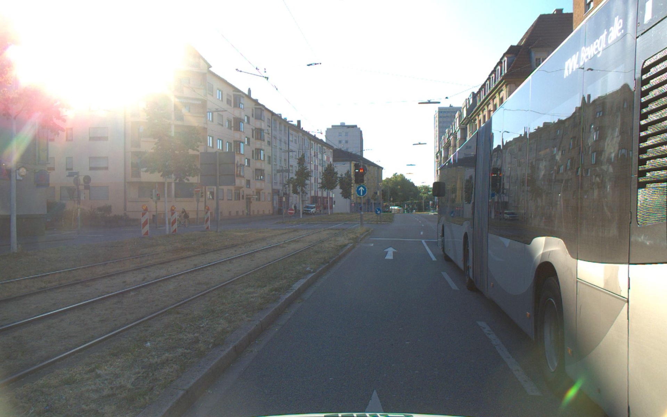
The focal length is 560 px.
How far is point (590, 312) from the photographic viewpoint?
3.87m

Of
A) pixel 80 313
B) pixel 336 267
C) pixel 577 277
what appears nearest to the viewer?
pixel 577 277

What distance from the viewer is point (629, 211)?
3246mm

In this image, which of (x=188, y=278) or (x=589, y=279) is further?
(x=188, y=278)

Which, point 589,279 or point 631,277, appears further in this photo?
point 589,279

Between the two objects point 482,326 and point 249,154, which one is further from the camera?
point 249,154

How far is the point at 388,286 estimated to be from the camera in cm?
1077

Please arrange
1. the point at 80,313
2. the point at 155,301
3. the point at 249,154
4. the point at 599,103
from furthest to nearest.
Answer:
the point at 249,154, the point at 155,301, the point at 80,313, the point at 599,103

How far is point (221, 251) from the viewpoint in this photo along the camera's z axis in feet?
62.9

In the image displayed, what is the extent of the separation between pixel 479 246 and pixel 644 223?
6453 millimetres

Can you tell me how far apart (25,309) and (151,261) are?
704 cm

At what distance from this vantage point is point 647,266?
2995mm

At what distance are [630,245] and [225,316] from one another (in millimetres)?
5076

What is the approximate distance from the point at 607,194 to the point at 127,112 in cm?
5633

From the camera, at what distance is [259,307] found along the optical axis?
7.51 m

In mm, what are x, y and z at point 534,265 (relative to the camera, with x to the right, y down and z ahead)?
(1921, 565, 5524)

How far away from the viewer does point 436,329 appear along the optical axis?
692 centimetres

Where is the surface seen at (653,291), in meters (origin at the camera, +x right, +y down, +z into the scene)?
(1.62, 0.43, 2.89)

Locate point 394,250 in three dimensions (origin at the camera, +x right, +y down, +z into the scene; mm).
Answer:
(1937, 1521, 19762)

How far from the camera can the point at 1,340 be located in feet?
20.6

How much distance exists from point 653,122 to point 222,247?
62.4 feet

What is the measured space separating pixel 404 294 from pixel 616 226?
649cm

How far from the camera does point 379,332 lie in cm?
687
